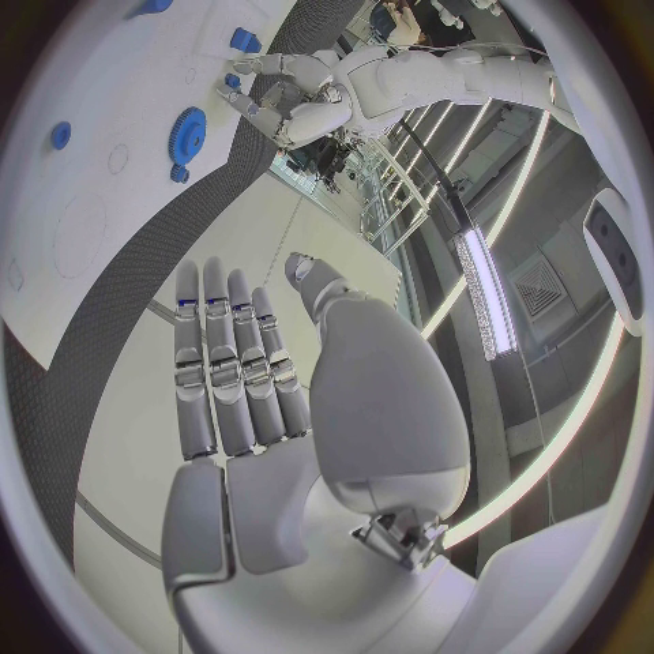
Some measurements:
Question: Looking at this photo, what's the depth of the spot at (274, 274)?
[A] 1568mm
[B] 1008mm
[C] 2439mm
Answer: B

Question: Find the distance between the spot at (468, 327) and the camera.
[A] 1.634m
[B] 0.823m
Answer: A

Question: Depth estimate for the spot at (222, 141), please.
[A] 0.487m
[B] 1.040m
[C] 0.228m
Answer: C

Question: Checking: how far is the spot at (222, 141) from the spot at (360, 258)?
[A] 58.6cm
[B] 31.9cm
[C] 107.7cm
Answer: C

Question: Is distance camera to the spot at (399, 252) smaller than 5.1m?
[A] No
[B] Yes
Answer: B

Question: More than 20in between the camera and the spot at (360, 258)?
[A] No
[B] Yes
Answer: B

